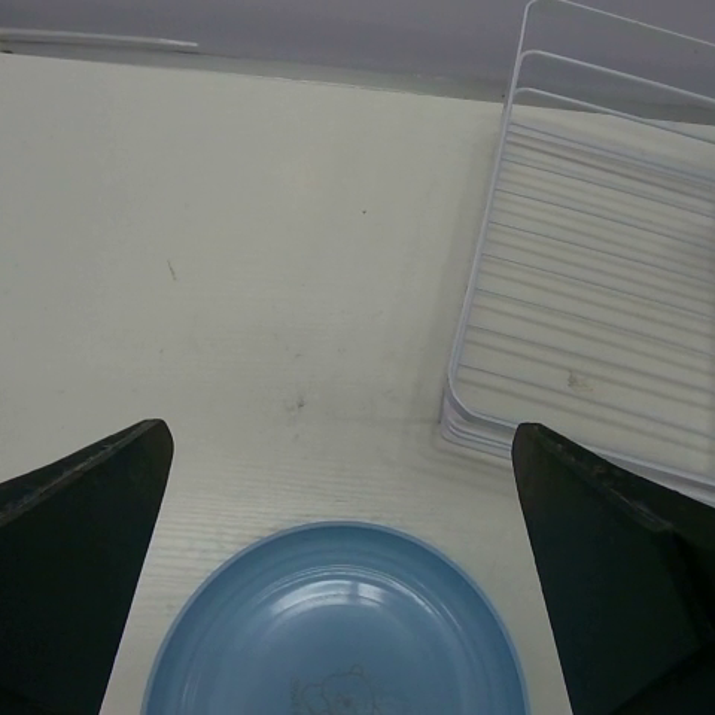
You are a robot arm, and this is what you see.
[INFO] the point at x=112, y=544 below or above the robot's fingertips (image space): below
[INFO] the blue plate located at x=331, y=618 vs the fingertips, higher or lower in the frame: lower
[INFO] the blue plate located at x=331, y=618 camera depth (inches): 12.8
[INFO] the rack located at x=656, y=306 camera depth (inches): 17.2
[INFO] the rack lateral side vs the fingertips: right
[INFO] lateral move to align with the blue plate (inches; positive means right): -0.5
